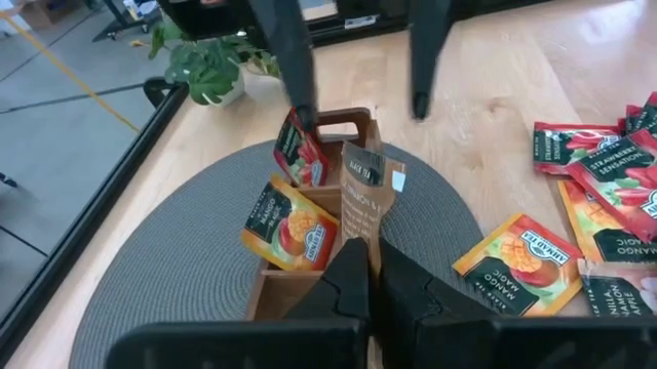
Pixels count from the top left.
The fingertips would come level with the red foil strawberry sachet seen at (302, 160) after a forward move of 0.195 m.
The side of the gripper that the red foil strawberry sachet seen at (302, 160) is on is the left.
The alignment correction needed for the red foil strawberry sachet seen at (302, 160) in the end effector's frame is 0.037 m to the left and 0.023 m down.
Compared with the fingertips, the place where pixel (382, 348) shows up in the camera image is lower.
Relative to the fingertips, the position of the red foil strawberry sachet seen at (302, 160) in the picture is higher.
